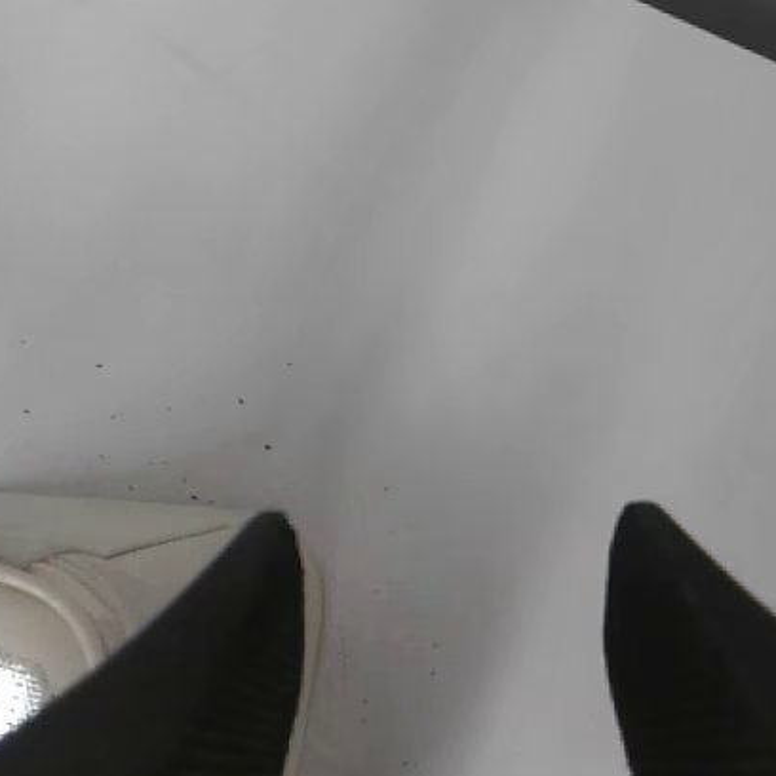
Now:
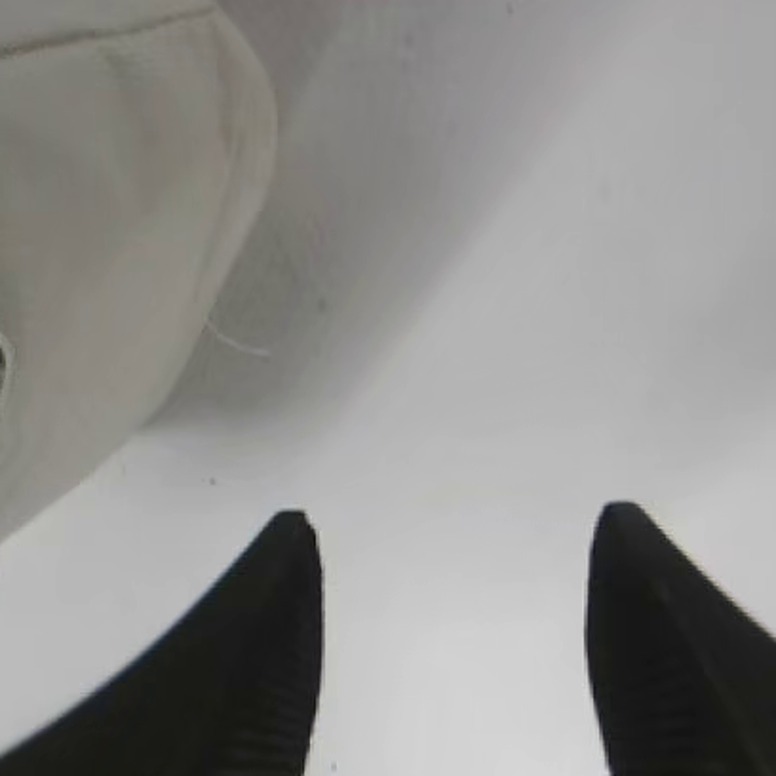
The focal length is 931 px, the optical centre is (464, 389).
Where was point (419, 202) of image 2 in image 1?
out of view
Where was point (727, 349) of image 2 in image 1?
out of view
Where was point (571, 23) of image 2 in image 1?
[473, 662]
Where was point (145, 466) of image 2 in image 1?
out of view
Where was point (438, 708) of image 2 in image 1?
out of view
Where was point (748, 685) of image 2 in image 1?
on the gripper
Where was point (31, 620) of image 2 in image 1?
out of view
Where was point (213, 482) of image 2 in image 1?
out of view
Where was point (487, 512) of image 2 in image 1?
out of view
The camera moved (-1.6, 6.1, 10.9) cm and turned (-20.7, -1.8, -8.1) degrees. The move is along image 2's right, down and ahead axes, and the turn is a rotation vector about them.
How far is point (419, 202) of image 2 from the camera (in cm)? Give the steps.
In image 1: out of view, so can't triangulate
Depth by eye ≈ 23.8 cm
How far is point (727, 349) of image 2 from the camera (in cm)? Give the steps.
In image 1: out of view, so can't triangulate
Depth by eye ≈ 22.9 cm
